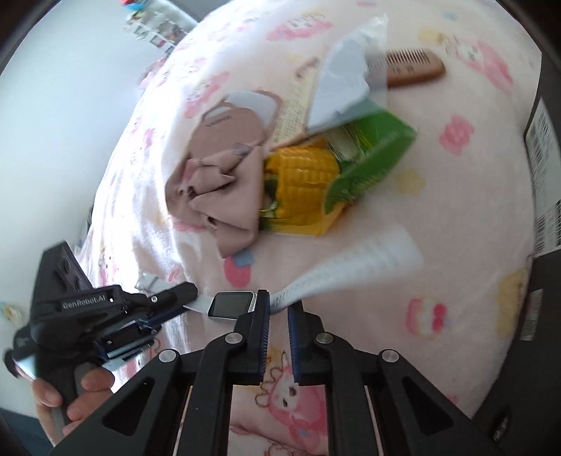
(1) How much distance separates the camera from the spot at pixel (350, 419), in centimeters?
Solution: Approximately 4.1 centimeters.
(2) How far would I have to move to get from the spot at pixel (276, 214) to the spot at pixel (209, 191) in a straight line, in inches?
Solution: About 2.8 inches, straight-line.
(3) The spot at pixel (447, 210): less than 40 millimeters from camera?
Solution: no
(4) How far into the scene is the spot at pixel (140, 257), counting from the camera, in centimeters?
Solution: The spot at pixel (140, 257) sits about 21.3 centimeters away.
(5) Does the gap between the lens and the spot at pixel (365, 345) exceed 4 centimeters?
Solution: yes
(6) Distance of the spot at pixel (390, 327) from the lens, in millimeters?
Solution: It's 96 millimeters away.
